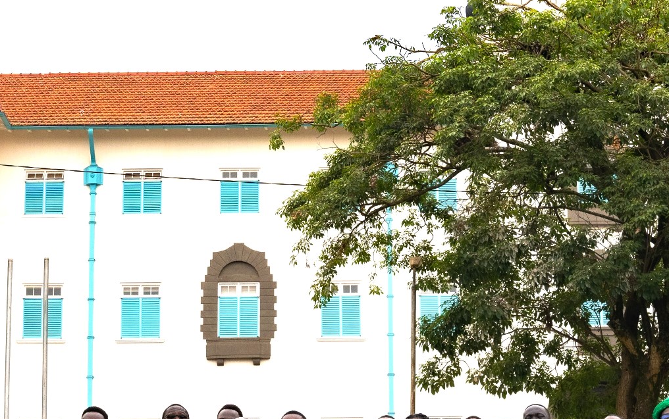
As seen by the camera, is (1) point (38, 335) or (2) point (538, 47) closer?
(2) point (538, 47)

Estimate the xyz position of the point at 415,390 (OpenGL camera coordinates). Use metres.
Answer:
(1.80, -4.05, -37.07)

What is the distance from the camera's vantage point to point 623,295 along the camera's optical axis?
2505 centimetres

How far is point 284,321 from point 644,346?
16652 mm

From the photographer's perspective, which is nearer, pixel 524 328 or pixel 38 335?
pixel 524 328

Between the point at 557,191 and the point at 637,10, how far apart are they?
3.04 metres

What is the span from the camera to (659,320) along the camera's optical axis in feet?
82.5

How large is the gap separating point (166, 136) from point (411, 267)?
16.8 meters

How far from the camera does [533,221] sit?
25068mm

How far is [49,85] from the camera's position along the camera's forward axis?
148ft

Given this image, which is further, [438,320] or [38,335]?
[38,335]

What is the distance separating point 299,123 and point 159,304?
14.7m

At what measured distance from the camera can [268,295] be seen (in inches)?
1635

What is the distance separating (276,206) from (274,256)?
151cm

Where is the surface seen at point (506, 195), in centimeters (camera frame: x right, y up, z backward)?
(264, 22, -2563)

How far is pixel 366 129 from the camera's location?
26437 mm

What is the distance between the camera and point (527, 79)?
25.1 m

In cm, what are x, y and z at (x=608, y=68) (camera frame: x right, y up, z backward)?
(410, 212, -2491)

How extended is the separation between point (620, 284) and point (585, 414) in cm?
664

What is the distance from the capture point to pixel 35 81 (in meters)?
45.4

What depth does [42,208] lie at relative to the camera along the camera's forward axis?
139ft
